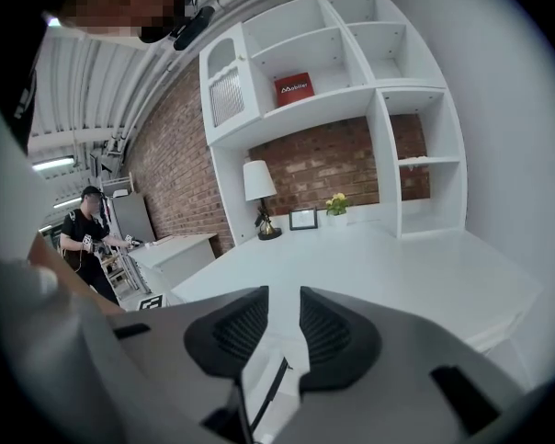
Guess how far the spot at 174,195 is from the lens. 1.358 m.
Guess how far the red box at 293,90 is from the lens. 0.497 m.
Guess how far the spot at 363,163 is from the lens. 0.599 m.
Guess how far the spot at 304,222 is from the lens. 0.711 m.
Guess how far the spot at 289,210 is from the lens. 0.848 m.
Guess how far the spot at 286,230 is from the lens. 0.772 m.
